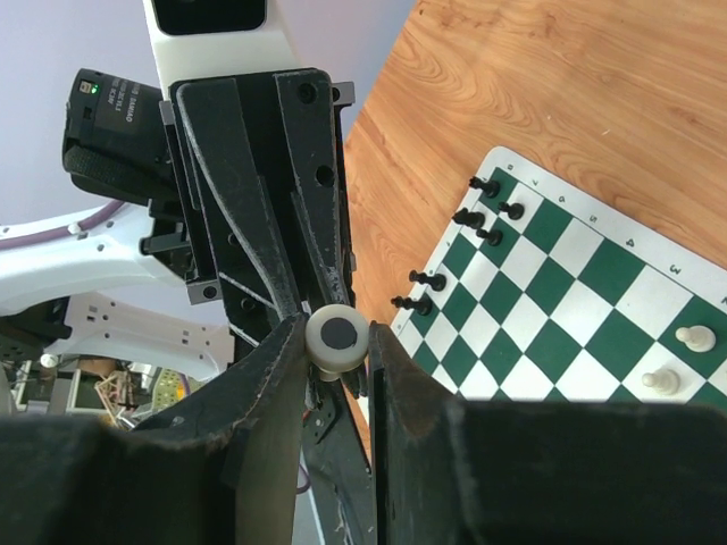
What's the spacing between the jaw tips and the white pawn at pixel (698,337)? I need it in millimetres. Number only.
249
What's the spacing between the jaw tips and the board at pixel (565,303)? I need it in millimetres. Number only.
284
